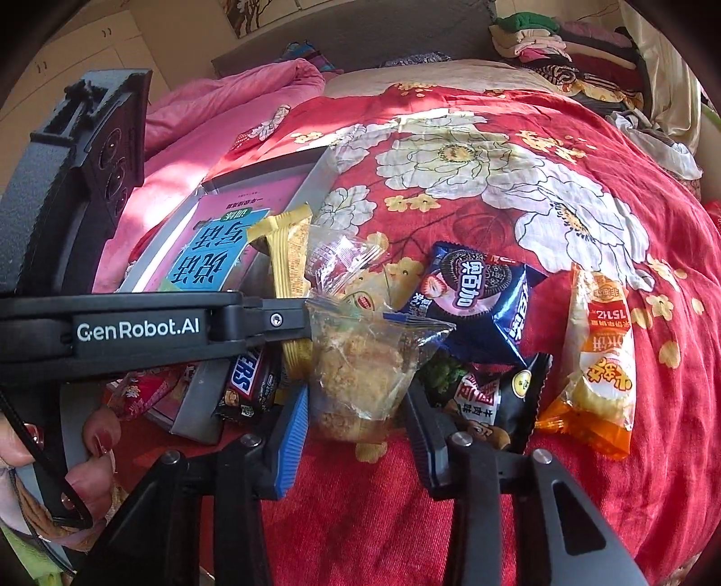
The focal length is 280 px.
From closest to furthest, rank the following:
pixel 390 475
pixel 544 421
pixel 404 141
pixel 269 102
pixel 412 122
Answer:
pixel 544 421, pixel 390 475, pixel 404 141, pixel 412 122, pixel 269 102

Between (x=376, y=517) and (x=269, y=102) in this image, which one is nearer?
(x=376, y=517)

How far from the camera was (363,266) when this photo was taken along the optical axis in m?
0.17

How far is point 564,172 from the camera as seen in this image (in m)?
0.16

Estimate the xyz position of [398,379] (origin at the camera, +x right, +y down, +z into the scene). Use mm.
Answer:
(15, 23, 99)

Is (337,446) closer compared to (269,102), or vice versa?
(337,446)

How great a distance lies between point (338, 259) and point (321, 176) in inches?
5.38

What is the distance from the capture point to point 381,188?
0.23m

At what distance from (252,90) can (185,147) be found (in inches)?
13.50

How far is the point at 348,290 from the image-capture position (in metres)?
0.16

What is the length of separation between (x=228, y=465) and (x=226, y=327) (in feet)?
0.13

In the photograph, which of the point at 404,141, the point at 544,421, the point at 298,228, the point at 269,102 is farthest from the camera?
the point at 269,102

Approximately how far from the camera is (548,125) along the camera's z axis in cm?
25.4

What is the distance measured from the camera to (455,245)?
14.9 centimetres

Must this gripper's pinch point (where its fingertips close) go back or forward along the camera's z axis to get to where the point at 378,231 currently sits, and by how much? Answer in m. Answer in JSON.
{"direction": "forward", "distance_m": 0.064}

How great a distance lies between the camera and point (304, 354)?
11.8 centimetres

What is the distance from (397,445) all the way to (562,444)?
3.07 inches

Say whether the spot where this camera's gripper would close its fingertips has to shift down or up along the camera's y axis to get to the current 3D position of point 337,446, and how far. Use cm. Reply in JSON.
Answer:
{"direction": "down", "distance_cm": 2.7}

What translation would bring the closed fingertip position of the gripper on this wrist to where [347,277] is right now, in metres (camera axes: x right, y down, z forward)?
(-0.007, -0.059, 0.035)

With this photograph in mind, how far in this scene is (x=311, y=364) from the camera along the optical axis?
112mm

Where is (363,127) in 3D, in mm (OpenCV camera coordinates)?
(10, -288, 352)

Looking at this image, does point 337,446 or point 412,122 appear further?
point 412,122

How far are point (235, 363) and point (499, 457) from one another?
14.3 centimetres

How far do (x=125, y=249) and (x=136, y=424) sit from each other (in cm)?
33.8

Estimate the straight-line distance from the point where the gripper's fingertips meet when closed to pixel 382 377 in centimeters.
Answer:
3.3

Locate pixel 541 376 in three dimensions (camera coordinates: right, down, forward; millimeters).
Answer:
(74, 24, 91)

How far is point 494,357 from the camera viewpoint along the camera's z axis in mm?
102
